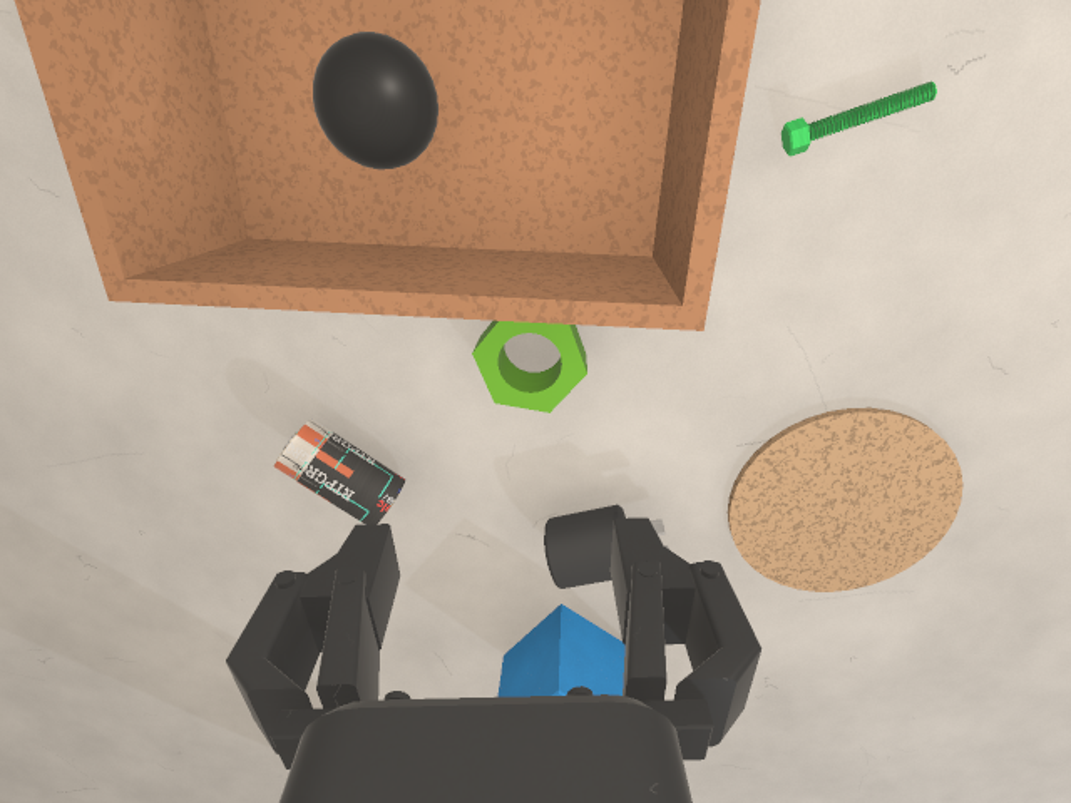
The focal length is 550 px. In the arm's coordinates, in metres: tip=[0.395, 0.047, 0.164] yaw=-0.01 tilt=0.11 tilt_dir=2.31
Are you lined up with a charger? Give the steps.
Charger: pixel (583, 546)
Where the gripper would land: (528, 404)
Offset right in the picture ~ 0.024 m
Offset up in the picture ~ -0.054 m
Picture right, in the arm's axes = (cos(yaw), sin(yaw)) = (cos(-0.01), sin(-0.01)) = (1.000, -0.010)
Picture up, in the arm's axes = (-sin(yaw), cos(yaw)) = (0.010, 1.000)
Move = offset right * picture right + offset up * picture up = 0.024 * (1.000, -0.010) + (-0.054) * (0.010, 1.000) = (0.023, -0.054) m
Target = tip + move = (0.395, 0.047) + (0.023, -0.054) = (0.418, -0.007) m
Distance to move = sqrt(0.023**2 + (-0.054)**2) = 0.059 m
Lined up (within 0.02 m)? 0.059 >= 0.02, so no
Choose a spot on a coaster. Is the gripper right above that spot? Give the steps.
Coaster: pixel (844, 499)
Where the gripper would land: (528, 404)
Offset right in the picture ~ 0.139 m
Offset up in the picture ~ -0.044 m
Picture right, in the arm's axes = (cos(yaw), sin(yaw)) = (cos(-0.01), sin(-0.01)) = (1.000, -0.010)
Picture up, in the arm's axes = (-sin(yaw), cos(yaw)) = (0.010, 1.000)
Move = offset right * picture right + offset up * picture up = 0.139 * (1.000, -0.010) + (-0.044) * (0.010, 1.000) = (0.139, -0.045) m
Target = tip + move = (0.395, 0.047) + (0.139, -0.045) = (0.534, 0.002) m
Distance to move = sqrt(0.139**2 + (-0.045)**2) = 0.146 m
Lined up (within 0.02 m)? 0.146 >= 0.02, so no
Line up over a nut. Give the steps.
Nut: pixel (522, 382)
Where the gripper would land: (528, 404)
Offset right in the picture ~ -0.001 m
Offset up in the picture ~ 0.016 m
Picture right, in the arm's axes = (cos(yaw), sin(yaw)) = (cos(-0.01), sin(-0.01)) = (1.000, -0.010)
Picture up, in the arm's axes = (-sin(yaw), cos(yaw)) = (0.010, 1.000)
Move = offset right * picture right + offset up * picture up = -0.001 * (1.000, -0.010) + 0.016 * (0.010, 1.000) = (-0.001, 0.016) m
Target = tip + move = (0.395, 0.047) + (-0.001, 0.016) = (0.394, 0.063) m
Distance to move = sqrt((-0.001)**2 + 0.016**2) = 0.016 m
Lined up before the move (within 0.02 m)? 0.016 < 0.02, so yes
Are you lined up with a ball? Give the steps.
Ball: pixel (375, 101)
Where the gripper would land: (528, 404)
Offset right in the picture ~ -0.037 m
Offset up in the picture ~ 0.116 m
Picture right, in the arm's axes = (cos(yaw), sin(yaw)) = (cos(-0.01), sin(-0.01)) = (1.000, -0.010)
Picture up, in the arm's axes = (-sin(yaw), cos(yaw)) = (0.010, 1.000)
Move = offset right * picture right + offset up * picture up = -0.037 * (1.000, -0.010) + 0.116 * (0.010, 1.000) = (-0.036, 0.116) m
Target = tip + move = (0.395, 0.047) + (-0.036, 0.116) = (0.359, 0.163) m
Distance to move = sqrt((-0.036)**2 + 0.116**2) = 0.121 m
Lined up (within 0.02 m)? 0.121 >= 0.02, so no
